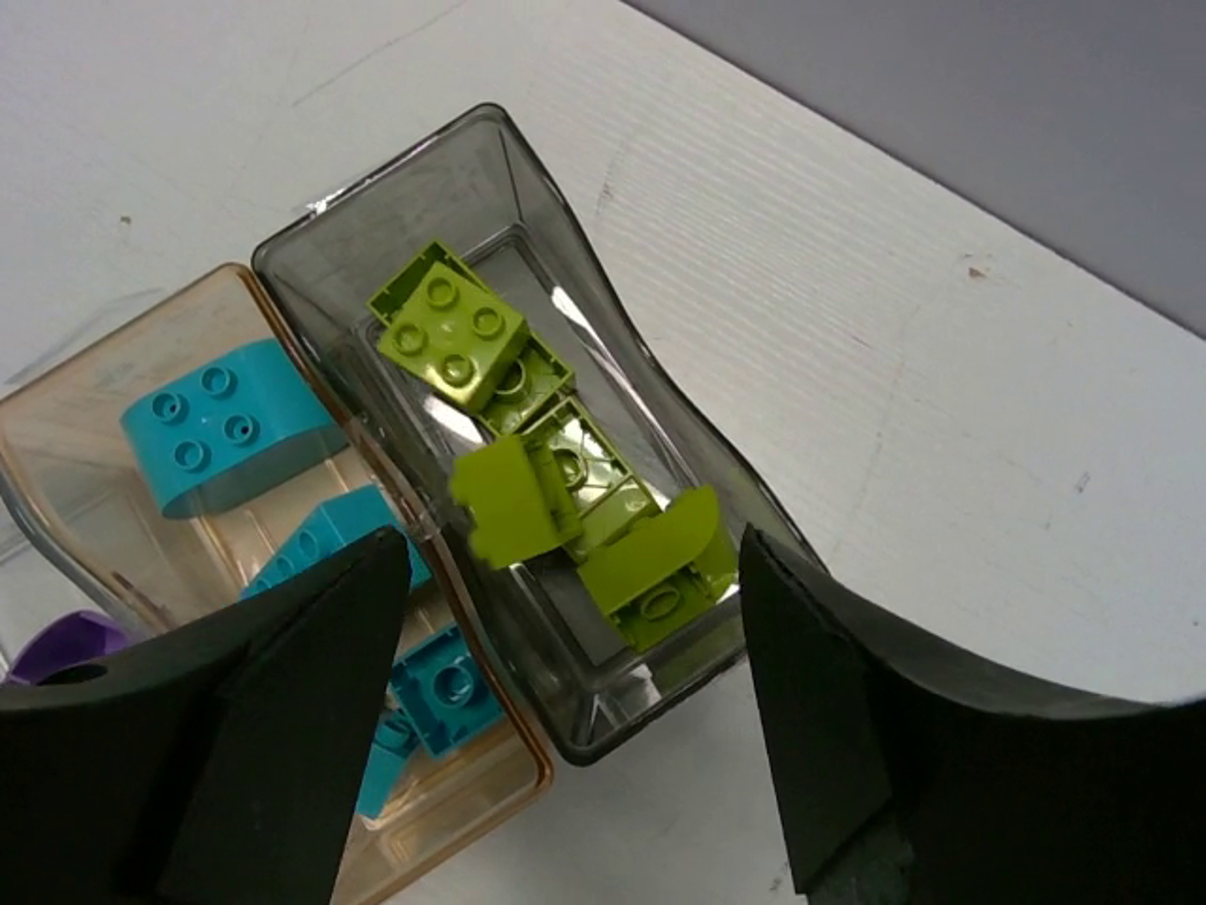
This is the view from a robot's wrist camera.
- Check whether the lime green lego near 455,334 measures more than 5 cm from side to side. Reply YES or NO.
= NO.
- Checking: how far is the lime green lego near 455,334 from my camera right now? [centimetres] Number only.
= 21.4
